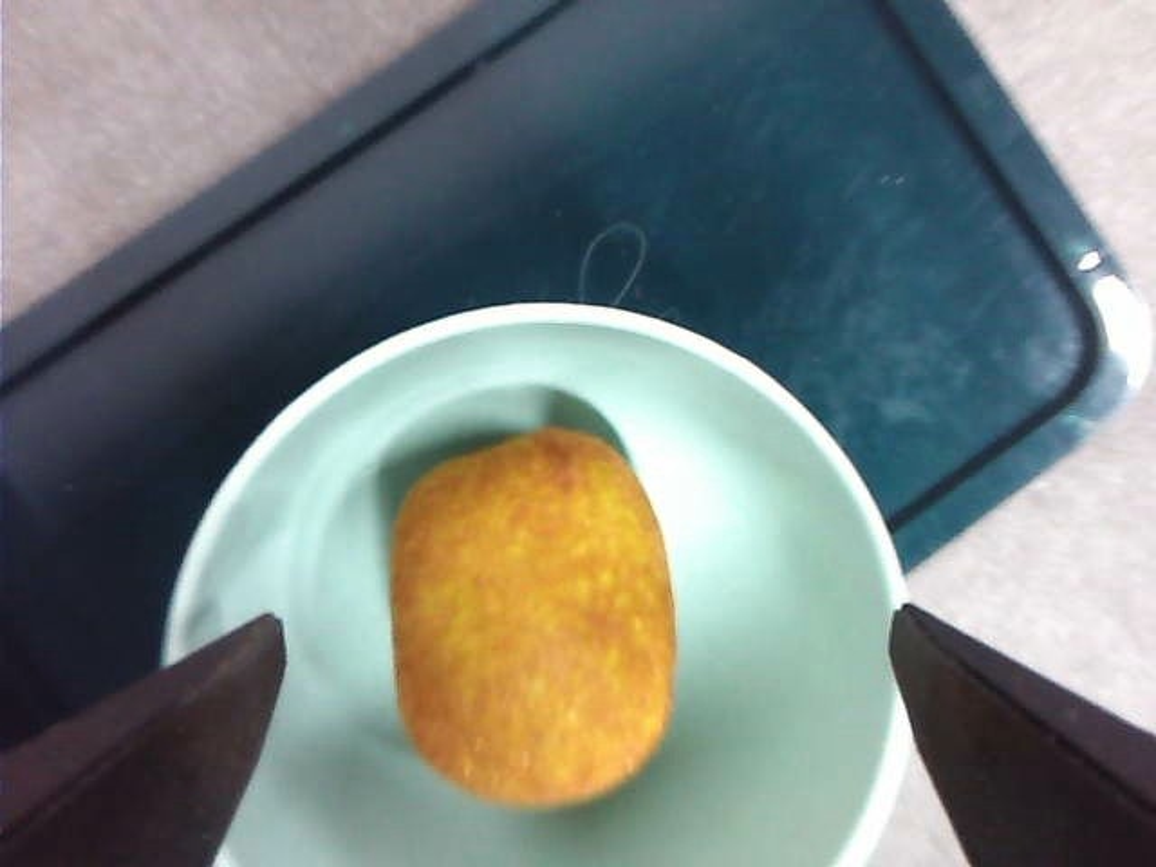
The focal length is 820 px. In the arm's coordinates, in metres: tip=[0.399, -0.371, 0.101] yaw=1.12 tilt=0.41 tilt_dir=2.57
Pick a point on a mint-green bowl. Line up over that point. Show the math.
Mint-green bowl: at (777, 544)
Spot straight below the gripper: (590, 608)
Error right in the picture ≈ 0.040 m
Error up in the picture ≈ 0.009 m
Picture right, in the arm's axes = (cos(yaw), sin(yaw)) = (cos(1.12), sin(1.12)) = (0.436, 0.900)
Picture up, in the arm's axes = (-sin(yaw), cos(yaw)) = (-0.900, 0.436)
Move = error right * picture right + error up * picture up = 0.040 * (0.436, 0.900) + 0.009 * (-0.900, 0.436) = (0.009, 0.040) m
New position = tip + move = (0.399, -0.371) + (0.009, 0.040) = (0.408, -0.331) m
Length of the move = sqrt(0.009^2 + 0.040^2) = 0.041 m
Lined up before moving (within 0.02 m)? 0.041 >= 0.02, so no
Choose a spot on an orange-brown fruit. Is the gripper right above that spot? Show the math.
Orange-brown fruit: at (533, 616)
Spot straight below the gripper: (590, 608)
Error right in the picture ≈ -0.010 m
Error up in the picture ≈ 0.000 m
Picture right, in the arm's axes = (cos(yaw), sin(yaw)) = (cos(1.12), sin(1.12)) = (0.436, 0.900)
Picture up, in the arm's axes = (-sin(yaw), cos(yaw)) = (-0.900, 0.436)
Move = error right * picture right + error up * picture up = -0.010 * (0.436, 0.900) + 0.000 * (-0.900, 0.436) = (-0.004, -0.009) m
New position = tip + move = (0.399, -0.371) + (-0.004, -0.009) = (0.395, -0.380) m
Length of the move = sqrt((-0.004)^2 + (-0.009)^2) = 0.010 m
Lined up (within 0.02 m)? 0.010 < 0.02, so yes
